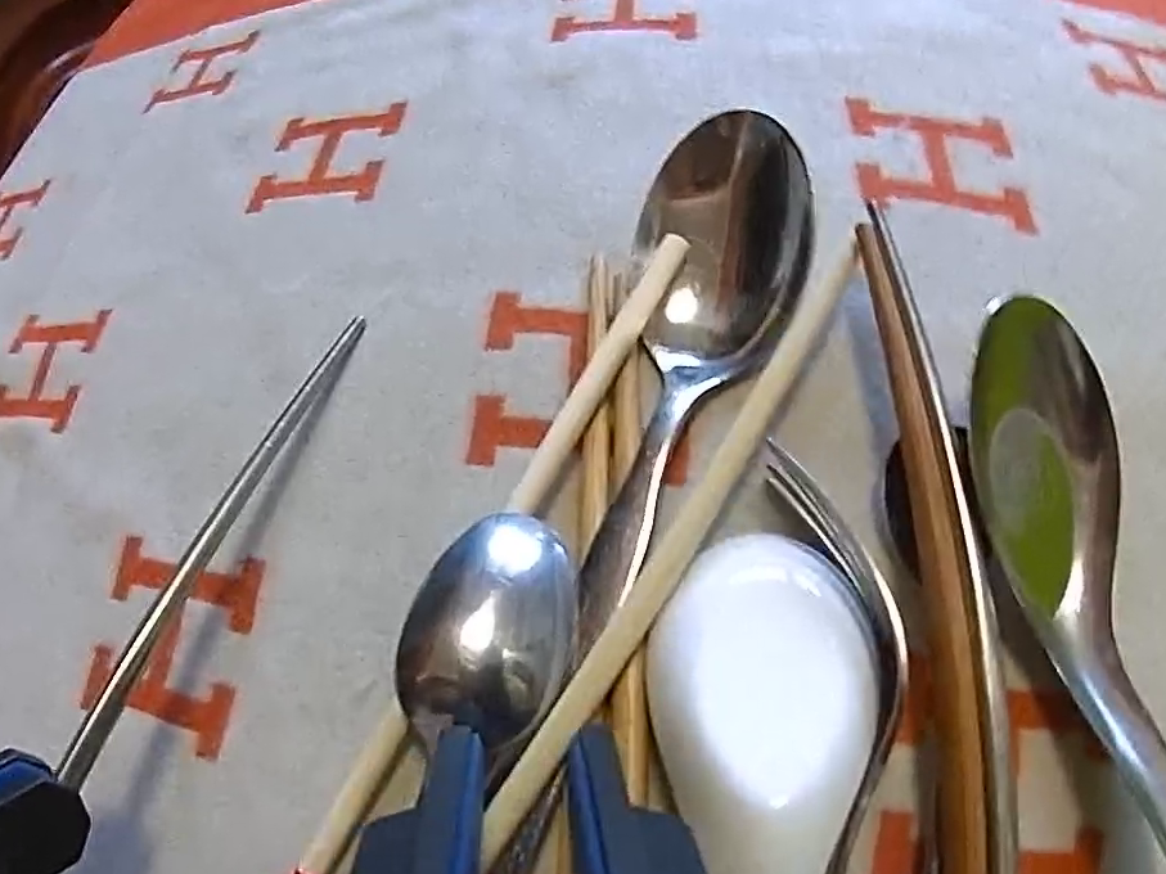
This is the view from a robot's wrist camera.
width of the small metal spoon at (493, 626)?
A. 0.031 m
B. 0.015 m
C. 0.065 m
A
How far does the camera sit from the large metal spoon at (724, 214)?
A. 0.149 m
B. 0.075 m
A
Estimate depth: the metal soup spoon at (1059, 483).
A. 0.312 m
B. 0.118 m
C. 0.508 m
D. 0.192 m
B
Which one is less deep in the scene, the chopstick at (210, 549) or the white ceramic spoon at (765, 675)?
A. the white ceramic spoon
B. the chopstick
A
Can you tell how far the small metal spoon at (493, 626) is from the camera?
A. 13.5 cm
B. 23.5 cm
A
